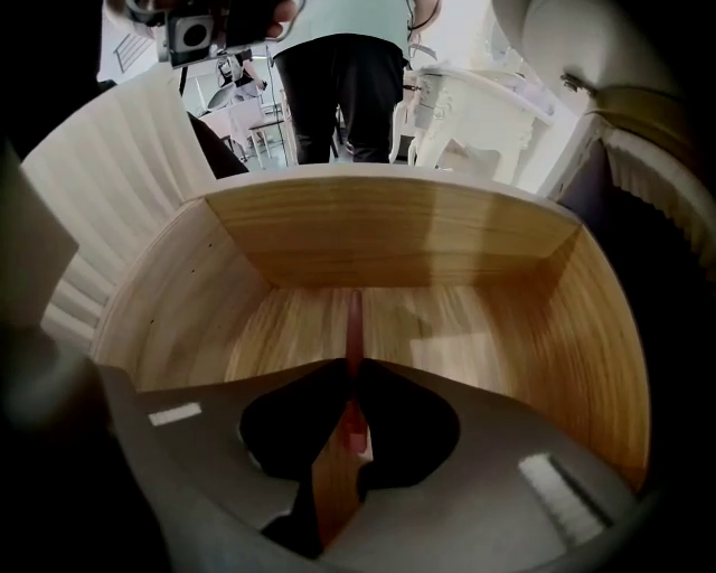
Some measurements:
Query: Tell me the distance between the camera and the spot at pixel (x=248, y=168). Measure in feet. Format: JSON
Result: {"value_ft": 4.6}
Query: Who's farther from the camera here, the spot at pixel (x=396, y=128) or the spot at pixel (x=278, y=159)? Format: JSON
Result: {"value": "spot at pixel (x=278, y=159)"}
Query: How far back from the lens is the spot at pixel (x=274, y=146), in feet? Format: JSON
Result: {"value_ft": 5.7}
